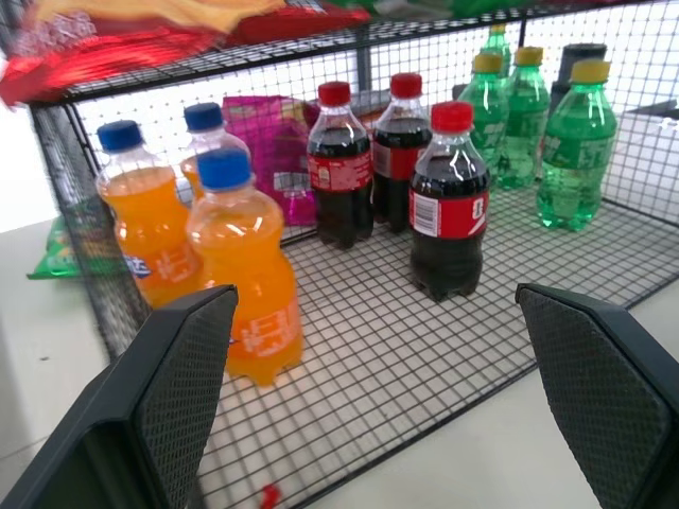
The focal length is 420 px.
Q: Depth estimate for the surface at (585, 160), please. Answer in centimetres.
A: The camera is 38.8 centimetres from the surface at (585, 160).
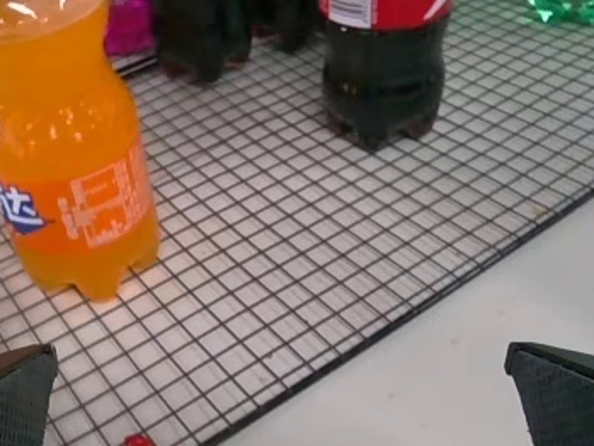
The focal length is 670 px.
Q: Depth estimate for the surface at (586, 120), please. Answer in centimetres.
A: The camera is 36.9 centimetres from the surface at (586, 120).
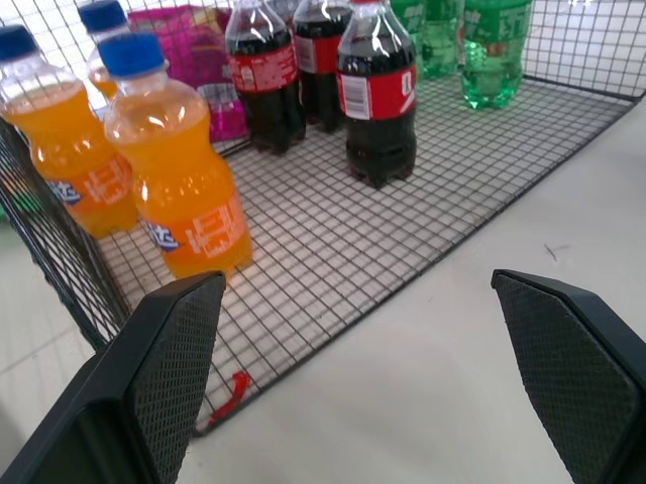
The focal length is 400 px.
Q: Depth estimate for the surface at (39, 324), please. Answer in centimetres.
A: The camera is 28.3 centimetres from the surface at (39, 324).
